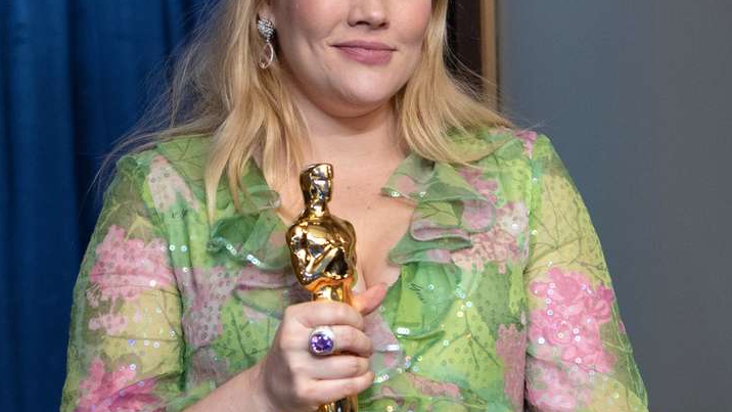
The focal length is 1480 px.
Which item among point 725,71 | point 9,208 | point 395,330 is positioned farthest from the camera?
point 9,208

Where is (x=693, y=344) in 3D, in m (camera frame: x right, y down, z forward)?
(0.45, 0.19, 2.03)

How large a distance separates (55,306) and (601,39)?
94 cm

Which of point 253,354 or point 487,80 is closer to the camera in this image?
point 253,354

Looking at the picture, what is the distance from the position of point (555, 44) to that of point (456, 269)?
76cm

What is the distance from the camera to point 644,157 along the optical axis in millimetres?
2123

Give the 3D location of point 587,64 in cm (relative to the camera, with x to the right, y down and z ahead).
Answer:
(34, -21, 224)

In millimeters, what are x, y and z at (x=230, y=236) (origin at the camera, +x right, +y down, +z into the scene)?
(-150, 34, 1657)

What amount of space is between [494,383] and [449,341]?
7 cm

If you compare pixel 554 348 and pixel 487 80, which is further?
pixel 487 80

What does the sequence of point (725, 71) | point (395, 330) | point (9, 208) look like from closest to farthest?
point (395, 330) < point (725, 71) < point (9, 208)

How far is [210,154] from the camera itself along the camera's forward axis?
175 centimetres

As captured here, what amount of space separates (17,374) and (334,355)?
1014 millimetres

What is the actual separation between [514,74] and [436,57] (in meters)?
0.60

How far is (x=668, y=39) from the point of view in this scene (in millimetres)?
2056

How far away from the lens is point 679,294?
2.06 metres

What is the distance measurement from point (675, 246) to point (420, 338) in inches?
22.9

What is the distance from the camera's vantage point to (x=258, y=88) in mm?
1786

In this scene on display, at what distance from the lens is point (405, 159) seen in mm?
1792

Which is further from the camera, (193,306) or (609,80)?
(609,80)

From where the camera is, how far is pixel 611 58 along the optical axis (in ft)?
7.18

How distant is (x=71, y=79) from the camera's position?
2.37 m

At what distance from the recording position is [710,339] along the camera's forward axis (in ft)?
6.54
